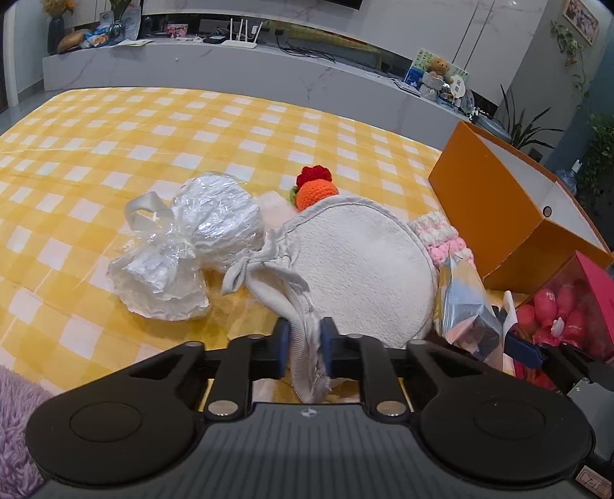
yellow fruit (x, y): no yellow fruit visible
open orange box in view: YES
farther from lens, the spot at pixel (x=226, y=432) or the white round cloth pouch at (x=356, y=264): white round cloth pouch at (x=356, y=264)
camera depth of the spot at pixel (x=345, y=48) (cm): 140.3
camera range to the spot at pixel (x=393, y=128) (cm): 152.9
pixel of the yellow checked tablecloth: (x=114, y=146)
